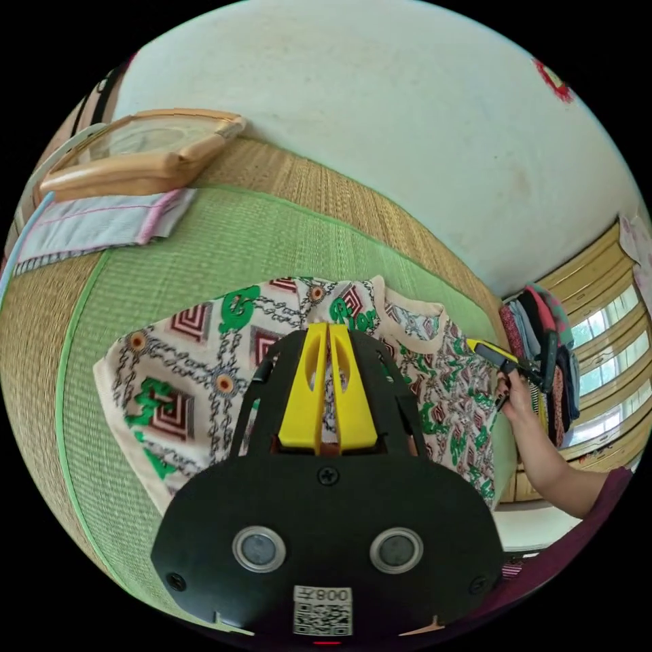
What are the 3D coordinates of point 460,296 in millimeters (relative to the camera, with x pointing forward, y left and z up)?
(530, -432, 118)

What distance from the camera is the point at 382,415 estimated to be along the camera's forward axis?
6.9cm

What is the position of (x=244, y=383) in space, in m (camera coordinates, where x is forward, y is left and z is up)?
(0.161, 0.077, -0.046)

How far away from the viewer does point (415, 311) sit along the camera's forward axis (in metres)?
0.343

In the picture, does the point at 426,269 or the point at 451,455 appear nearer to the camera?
the point at 451,455

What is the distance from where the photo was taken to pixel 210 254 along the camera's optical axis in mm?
190

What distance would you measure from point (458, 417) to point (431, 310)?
0.743 ft

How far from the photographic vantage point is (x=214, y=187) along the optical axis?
231 millimetres

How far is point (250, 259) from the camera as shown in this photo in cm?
21.5

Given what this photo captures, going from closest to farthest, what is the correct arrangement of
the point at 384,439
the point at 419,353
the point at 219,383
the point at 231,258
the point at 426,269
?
the point at 384,439
the point at 219,383
the point at 231,258
the point at 419,353
the point at 426,269

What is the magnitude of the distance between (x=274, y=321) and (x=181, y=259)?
0.134 metres

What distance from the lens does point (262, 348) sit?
0.591ft

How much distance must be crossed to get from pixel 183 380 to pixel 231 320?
7.4 centimetres

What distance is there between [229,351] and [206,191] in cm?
27.4

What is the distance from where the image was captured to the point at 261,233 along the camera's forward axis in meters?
0.238

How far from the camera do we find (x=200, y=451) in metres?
0.119

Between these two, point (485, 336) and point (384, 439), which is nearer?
point (384, 439)

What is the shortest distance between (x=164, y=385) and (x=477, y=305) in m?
0.905

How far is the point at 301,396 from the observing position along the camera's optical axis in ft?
0.251

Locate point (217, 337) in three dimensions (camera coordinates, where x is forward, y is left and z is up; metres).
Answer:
(0.163, 0.105, -0.005)

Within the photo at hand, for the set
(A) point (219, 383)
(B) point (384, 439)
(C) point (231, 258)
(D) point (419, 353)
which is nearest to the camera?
(B) point (384, 439)

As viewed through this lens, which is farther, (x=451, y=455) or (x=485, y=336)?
(x=485, y=336)

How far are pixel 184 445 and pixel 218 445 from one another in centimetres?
3.0
